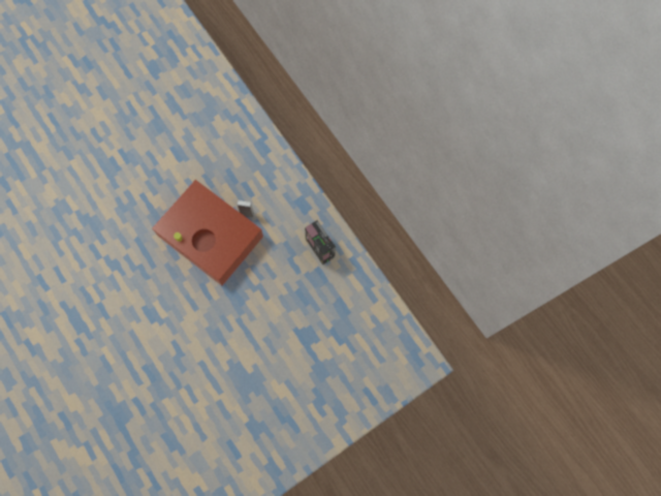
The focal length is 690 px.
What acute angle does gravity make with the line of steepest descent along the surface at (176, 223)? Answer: 90 deg.
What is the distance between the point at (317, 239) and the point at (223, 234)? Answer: 15 cm.
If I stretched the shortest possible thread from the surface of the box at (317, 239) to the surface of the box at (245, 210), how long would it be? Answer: 9 cm.
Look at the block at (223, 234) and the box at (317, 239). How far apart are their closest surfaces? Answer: 7 cm.
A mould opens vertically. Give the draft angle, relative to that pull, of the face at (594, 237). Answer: 0 deg.
